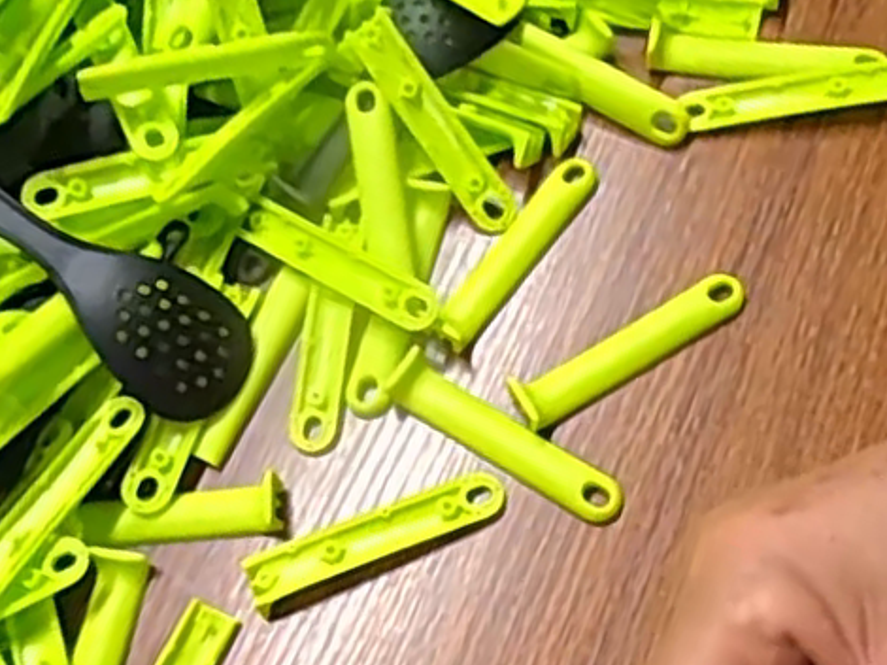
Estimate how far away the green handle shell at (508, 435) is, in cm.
34.6
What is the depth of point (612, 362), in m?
0.347
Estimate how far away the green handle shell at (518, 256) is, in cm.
36.7
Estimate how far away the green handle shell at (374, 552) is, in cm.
33.7
